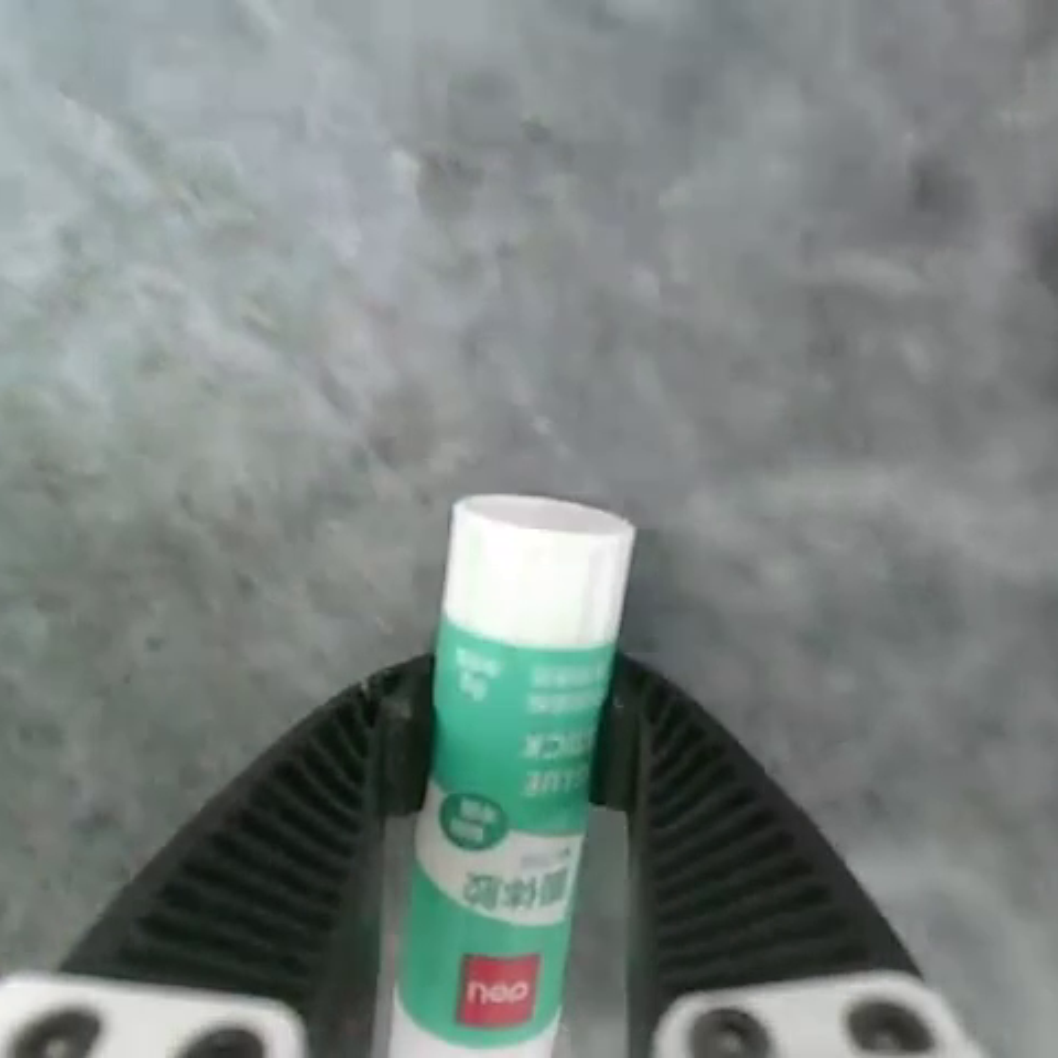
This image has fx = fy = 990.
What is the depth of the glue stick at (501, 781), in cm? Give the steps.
Actual size ≈ 1.9 cm
Edges: (431, 773), (588, 792)
Size in the image = √((588 - 431)² + (792 - 773)²) = 158 px
Depth = focal length · actual size / size in the image = 990 · 1.9 / 158 = 11.9 cm
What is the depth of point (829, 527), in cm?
11.6
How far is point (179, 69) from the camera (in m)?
0.100
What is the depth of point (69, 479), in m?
0.116
